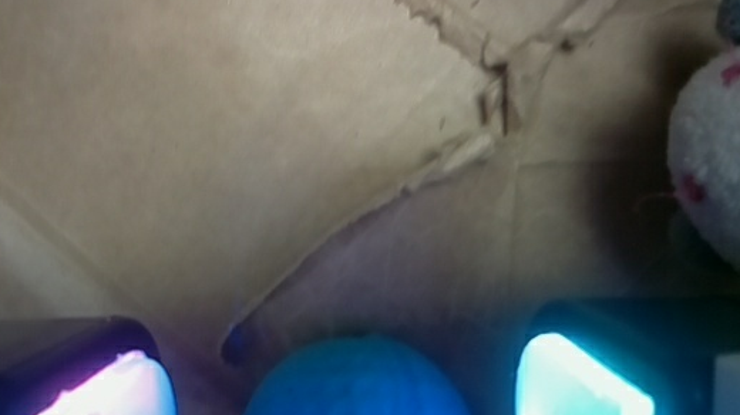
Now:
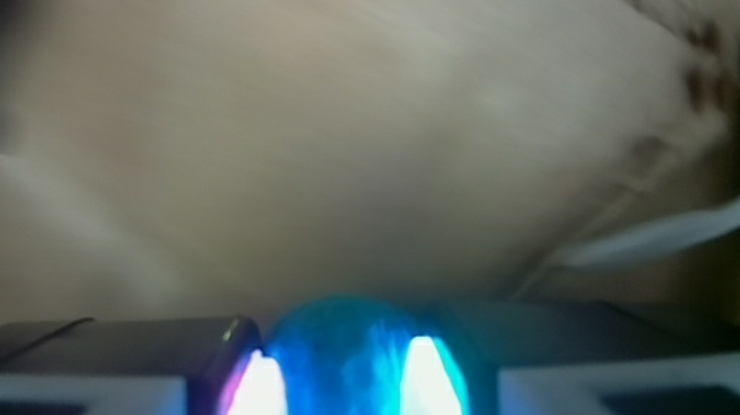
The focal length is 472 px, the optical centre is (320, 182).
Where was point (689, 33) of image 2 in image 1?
[481, 61]
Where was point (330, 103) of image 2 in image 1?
[178, 89]
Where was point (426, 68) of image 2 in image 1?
[258, 69]
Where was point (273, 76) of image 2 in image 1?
[132, 61]
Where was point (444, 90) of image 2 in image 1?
[273, 88]
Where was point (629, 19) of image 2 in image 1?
[430, 43]
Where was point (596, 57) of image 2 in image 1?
[400, 73]
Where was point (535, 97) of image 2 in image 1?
[347, 102]
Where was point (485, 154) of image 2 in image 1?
[304, 146]
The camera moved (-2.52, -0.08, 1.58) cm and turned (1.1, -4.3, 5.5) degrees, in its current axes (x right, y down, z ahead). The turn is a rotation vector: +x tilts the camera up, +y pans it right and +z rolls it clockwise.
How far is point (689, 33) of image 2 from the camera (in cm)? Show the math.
Same point in image 1: (481, 61)
Lens distortion: too large to triangulate
Estimated depth ≈ 7.3 cm
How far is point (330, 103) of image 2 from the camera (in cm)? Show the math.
Same point in image 1: (178, 89)
Lens distortion: small
With the camera's turn undone = (178, 89) rotated by (-1.1, 4.3, -5.5) degrees = (209, 112)
Parallax in x = 209 − 330 = -121 px
Pixels from centre = 209 − 320 = -111 px
Depth = (focal length × move right − pixels from centre × move ahead) / parallax = (472 × (-2.52) − (-111) × 1.58) / (-121) = (-1189.44 − (-175.38)) / (-121) = -1014.06 / (-121) = 8.4 cm
